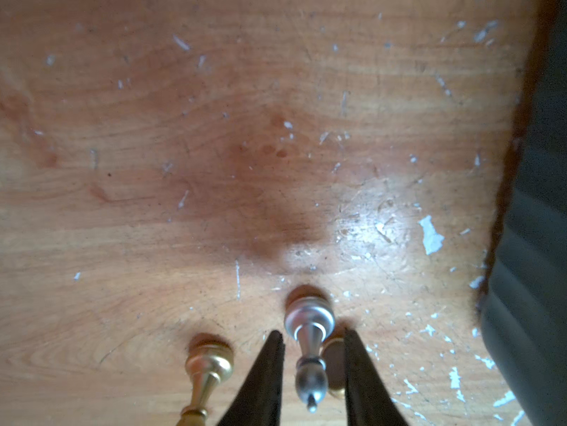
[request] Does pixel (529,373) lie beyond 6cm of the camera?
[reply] Yes.
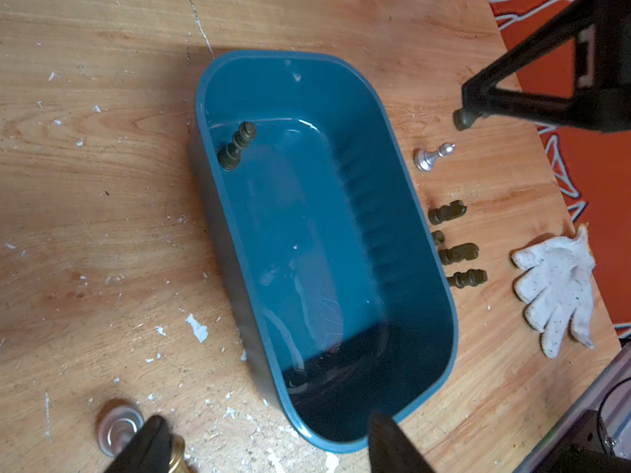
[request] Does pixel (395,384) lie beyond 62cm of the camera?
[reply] No.
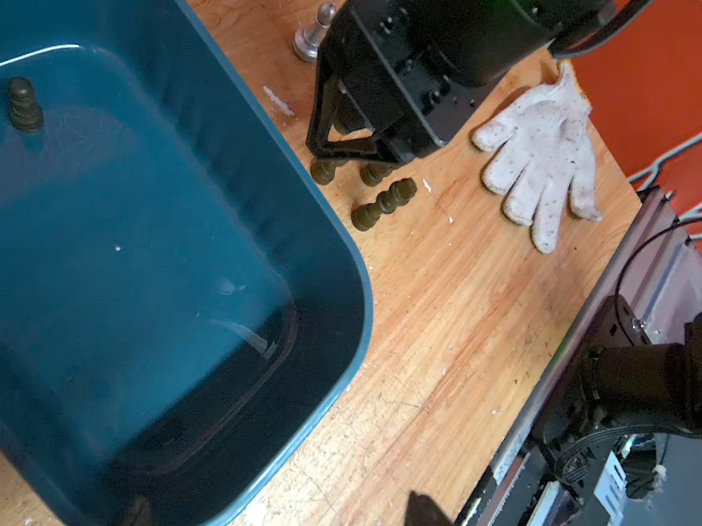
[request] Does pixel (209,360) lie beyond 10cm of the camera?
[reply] Yes.
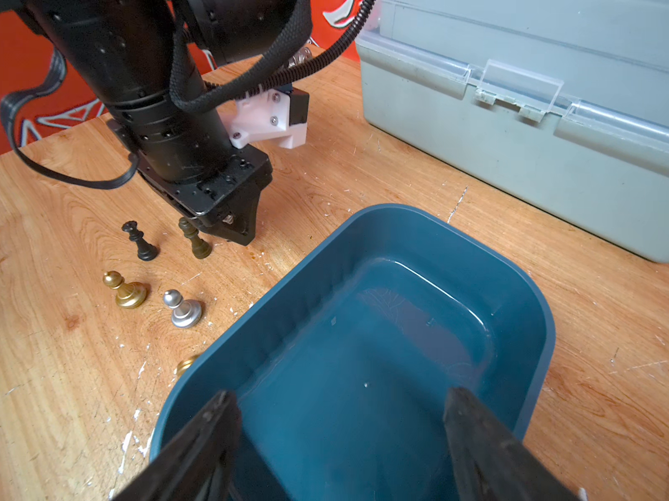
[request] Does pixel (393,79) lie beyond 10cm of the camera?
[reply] Yes.
